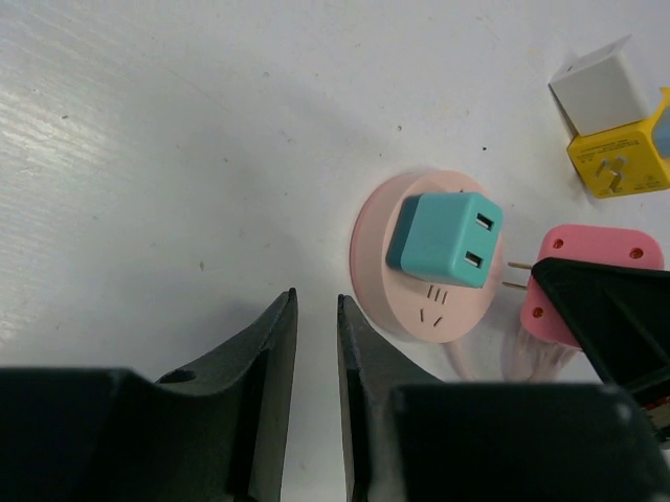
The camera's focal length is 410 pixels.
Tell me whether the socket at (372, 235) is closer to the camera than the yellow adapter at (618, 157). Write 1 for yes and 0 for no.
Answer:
1
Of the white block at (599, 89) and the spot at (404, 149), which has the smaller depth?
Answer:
The spot at (404, 149).
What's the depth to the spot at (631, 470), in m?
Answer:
0.029 m.
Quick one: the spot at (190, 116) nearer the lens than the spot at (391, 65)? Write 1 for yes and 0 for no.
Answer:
1
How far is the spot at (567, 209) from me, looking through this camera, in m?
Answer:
0.355 m.
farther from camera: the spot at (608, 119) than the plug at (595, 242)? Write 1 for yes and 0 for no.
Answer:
1
